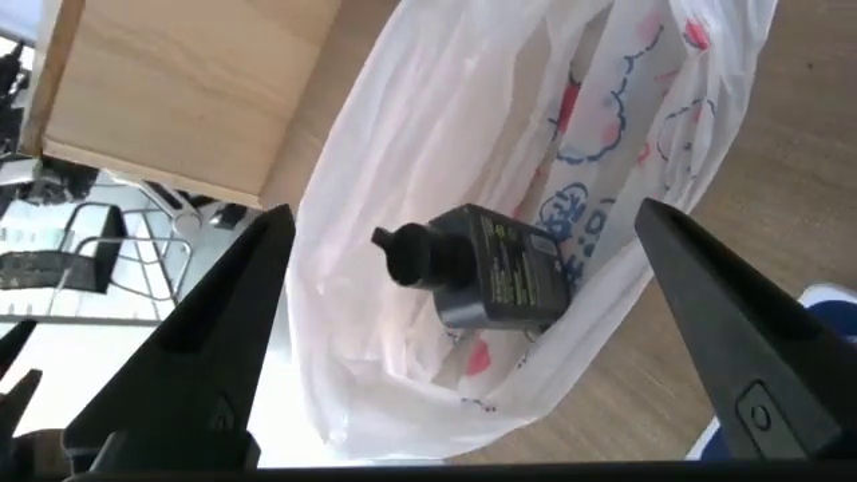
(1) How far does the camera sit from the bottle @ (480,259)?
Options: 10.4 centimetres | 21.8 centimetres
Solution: 21.8 centimetres
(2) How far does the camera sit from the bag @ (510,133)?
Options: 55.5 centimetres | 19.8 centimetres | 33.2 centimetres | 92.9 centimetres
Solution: 33.2 centimetres
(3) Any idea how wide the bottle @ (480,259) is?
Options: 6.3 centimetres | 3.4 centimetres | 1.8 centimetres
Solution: 6.3 centimetres
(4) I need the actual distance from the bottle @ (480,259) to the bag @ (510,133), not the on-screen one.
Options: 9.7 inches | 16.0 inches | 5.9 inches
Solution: 5.9 inches
